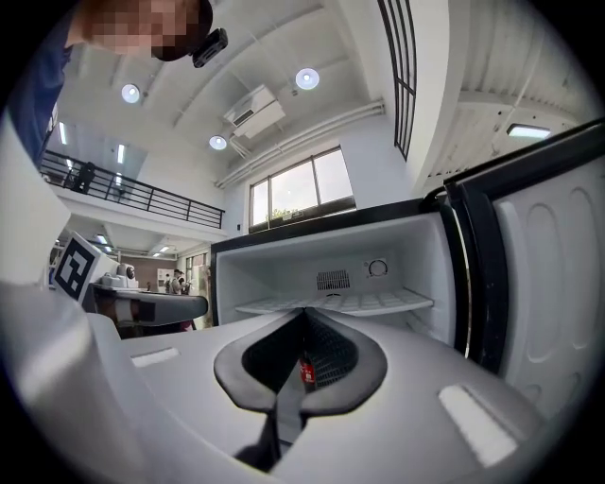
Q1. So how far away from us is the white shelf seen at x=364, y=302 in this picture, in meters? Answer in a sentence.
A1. Relative to the camera, the white shelf seen at x=364, y=302 sits at a depth of 0.239 meters.

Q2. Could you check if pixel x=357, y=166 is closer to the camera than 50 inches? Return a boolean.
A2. false

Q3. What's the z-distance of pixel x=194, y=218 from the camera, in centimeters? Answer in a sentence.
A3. The estimated depth of pixel x=194, y=218 from the camera is 384.3 centimeters.

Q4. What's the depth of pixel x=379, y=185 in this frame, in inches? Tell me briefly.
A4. Measured from the camera, pixel x=379, y=185 is 107.1 inches away.

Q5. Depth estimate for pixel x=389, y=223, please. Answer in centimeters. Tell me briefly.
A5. Pixel x=389, y=223 appears at a camera distance of 16.0 centimeters.

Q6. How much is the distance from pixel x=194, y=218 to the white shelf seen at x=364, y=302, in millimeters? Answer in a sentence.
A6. A string stretched from pixel x=194, y=218 to the white shelf seen at x=364, y=302 would measure 5162 millimeters.

